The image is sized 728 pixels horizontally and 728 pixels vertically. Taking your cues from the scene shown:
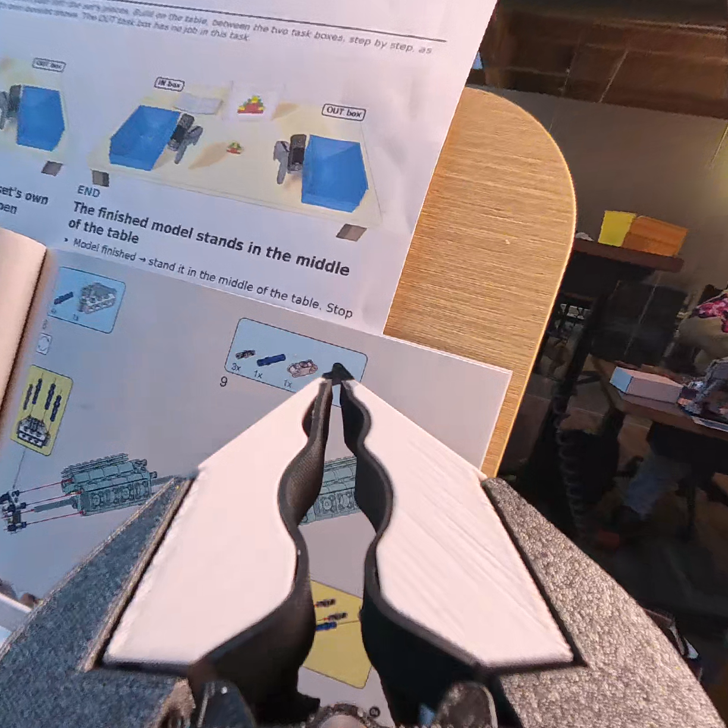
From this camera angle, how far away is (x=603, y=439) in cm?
168.7

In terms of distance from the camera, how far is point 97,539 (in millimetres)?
161

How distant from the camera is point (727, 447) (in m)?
1.342

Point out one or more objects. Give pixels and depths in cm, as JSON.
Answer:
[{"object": "open booklet", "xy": [153, 390], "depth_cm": 16.9}]

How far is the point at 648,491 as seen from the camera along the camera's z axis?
1866 mm

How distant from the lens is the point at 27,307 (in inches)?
7.36

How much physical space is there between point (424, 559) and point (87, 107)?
225 mm

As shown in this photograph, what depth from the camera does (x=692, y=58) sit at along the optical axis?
3.281m

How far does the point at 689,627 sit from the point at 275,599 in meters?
1.891

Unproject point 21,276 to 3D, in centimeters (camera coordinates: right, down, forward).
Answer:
(-13.1, -3.1, 18.4)

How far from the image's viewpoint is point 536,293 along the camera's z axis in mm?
164

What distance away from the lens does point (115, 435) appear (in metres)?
0.168

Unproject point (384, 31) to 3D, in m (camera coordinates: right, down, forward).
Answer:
(0.006, -0.116, 0.195)
